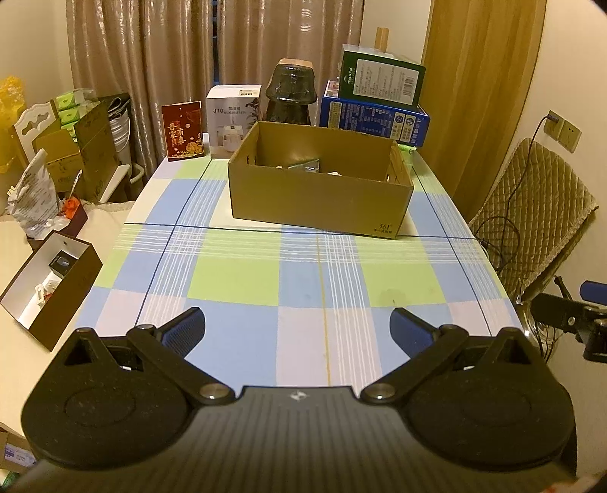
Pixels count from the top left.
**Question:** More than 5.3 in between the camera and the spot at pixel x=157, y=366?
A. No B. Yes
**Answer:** A. No

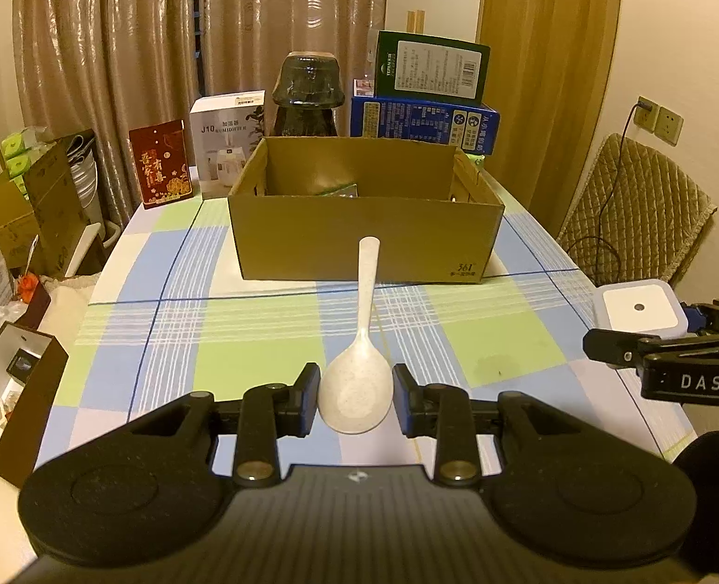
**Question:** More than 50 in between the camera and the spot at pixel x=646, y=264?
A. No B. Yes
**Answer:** A. No

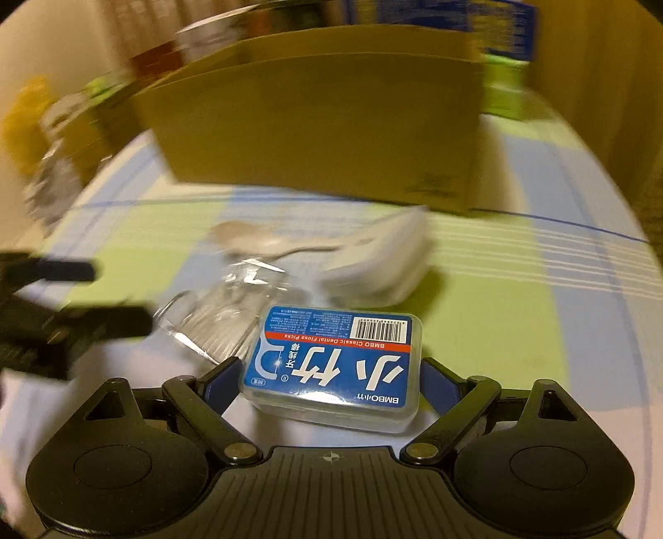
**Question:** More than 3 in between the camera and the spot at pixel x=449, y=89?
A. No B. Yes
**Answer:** B. Yes

